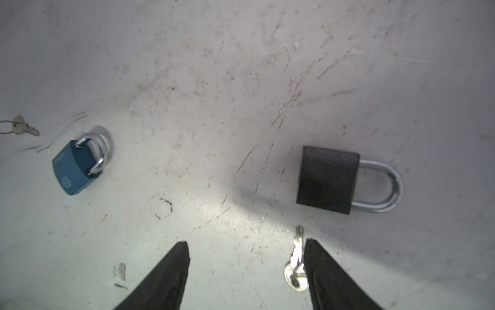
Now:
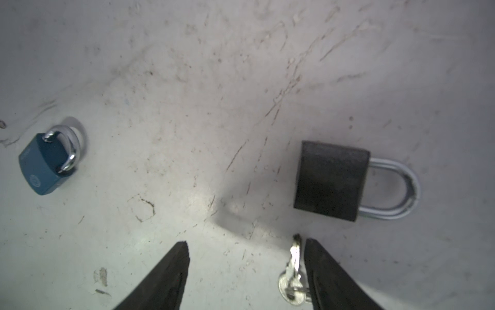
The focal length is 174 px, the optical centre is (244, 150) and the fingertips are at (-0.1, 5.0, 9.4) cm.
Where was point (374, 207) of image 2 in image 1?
[365, 201]
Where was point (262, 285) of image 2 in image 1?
[269, 275]
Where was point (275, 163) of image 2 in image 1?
[280, 165]
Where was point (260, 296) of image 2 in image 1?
[267, 286]
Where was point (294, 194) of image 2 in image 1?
[297, 192]
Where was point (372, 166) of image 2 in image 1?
[362, 166]
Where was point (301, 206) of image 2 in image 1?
[303, 202]
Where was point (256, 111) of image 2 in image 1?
[263, 121]
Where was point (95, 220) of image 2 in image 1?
[116, 218]
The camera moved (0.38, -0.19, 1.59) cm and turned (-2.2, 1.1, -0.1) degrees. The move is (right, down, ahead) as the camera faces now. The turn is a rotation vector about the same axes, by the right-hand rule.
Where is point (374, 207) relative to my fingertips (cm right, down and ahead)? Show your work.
In image 1: (365, 201)
Lens distortion: small
Without the rotation = (365, 201) rotated by (2.2, -1.1, 0.1) degrees = (359, 193)
Parallax in x = 359 - 374 = -15 px
Pixels from centre = 359 - 244 = 115 px
Depth = (focal length * move right - pixels from centre * move ahead) / parallax = (174 * 0.38 - 115 * 1.59) / (-15) = (66.12 - 182.85) / (-15) = -116.73 / (-15) = 7.8 cm
Right of the camera: about 5.9 cm
Down from the camera: about 2.4 cm
Offset = (right, down, depth) - fingertips = (5.9, 2.4, 7.8) - (-0.1, 5.0, 9.4) = (6.0, -2.6, -1.6) cm
Between the fingers? no
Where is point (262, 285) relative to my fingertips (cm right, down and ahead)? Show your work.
In image 1: (269, 275)
Lens distortion: small
Without the rotation = (269, 275) rotated by (2.2, -1.1, 0.1) degrees = (265, 265)
Parallax in y = 265 - 285 = -20 px
Pixels from centre = 265 - 150 = 115 px
Depth = (focal length * move down - pixels from centre * move ahead) / parallax = (174 * (-0.19) - 115 * 1.59) / (-20) = (-33.06 - 182.85) / (-20) = -215.91 / (-20) = 10.8 cm
Right of the camera: about 1.1 cm
Down from the camera: about 7.9 cm
Offset = (right, down, depth) - fingertips = (1.1, 7.9, 10.8) - (-0.1, 5.0, 9.4) = (1.2, 2.9, 1.4) cm
Between the fingers? no
